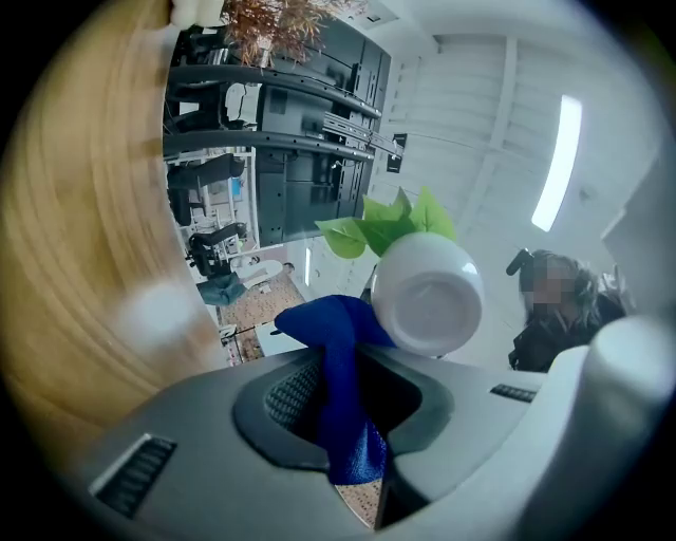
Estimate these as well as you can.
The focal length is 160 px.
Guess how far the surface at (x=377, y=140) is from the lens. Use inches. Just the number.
26.0

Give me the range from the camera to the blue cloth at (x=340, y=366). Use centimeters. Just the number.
9.5

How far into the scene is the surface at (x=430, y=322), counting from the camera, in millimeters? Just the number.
99

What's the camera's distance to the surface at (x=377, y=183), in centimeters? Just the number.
235.7

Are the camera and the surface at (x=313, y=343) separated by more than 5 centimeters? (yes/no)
Yes

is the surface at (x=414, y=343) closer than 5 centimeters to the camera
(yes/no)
No

